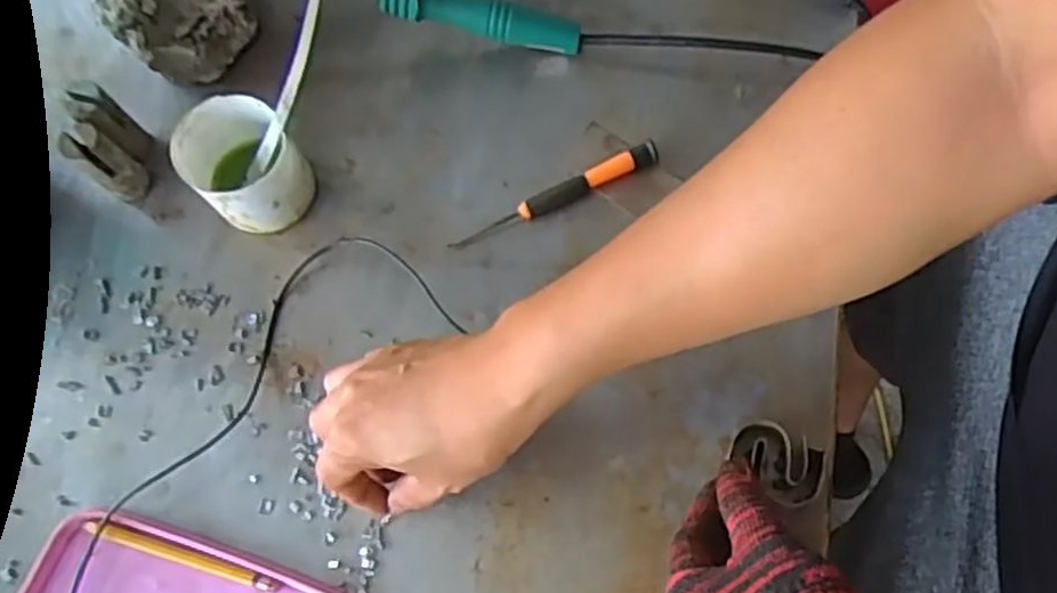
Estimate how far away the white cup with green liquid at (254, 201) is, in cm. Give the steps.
Opposite edges: (190, 110), (300, 221)
True size across the line of sight: about 9.6 cm
Apparent size = sqrt((300 - 190)^2 + (221 - 110)^2) = 156 px
Focal length: about 820 px
Depth = focal length * true size / apparent size = 820 * 9.6 / 156 = 50.5 cm
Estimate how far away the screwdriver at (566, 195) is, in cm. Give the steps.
Opposite edges: (449, 248), (657, 149)
True size across the line of sight: about 14.6 cm
Apparent size = sqrt((657 - 449)^2 + (248 - 149)^2) = 230 px
Depth = focal length * true size / apparent size = 820 * 14.6 / 230 = 52.1 cm
